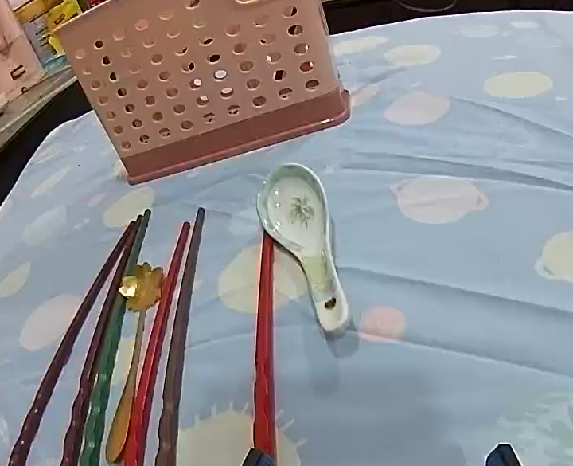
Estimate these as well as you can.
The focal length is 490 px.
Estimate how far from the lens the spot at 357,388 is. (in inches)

6.8 inches

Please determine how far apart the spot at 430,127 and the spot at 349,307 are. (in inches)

6.1 inches

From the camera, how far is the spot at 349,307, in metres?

0.206 metres

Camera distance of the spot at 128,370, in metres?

0.225 metres

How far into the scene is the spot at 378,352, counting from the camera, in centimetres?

18.3 centimetres

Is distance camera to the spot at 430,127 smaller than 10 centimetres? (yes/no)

No

